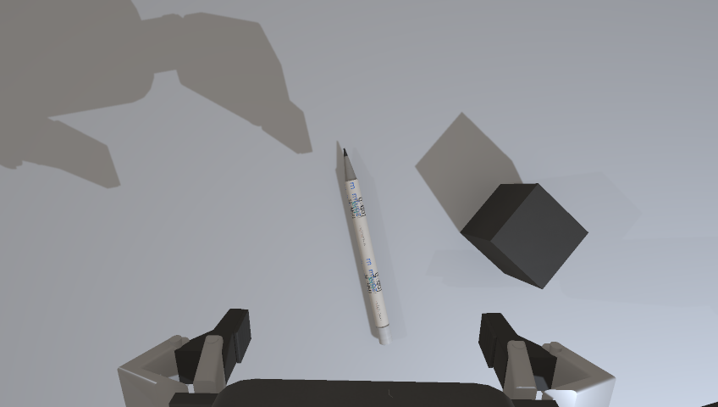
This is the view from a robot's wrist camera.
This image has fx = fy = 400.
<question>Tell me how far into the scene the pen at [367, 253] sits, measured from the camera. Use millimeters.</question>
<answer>266 mm</answer>
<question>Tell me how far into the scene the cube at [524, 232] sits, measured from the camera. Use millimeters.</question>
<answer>242 mm</answer>
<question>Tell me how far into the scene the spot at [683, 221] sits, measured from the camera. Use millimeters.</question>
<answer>312 mm</answer>
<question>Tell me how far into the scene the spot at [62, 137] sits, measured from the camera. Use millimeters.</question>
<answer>244 mm</answer>
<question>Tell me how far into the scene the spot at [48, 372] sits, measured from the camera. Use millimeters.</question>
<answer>248 mm</answer>
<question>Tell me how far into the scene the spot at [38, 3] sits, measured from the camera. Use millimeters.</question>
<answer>240 mm</answer>
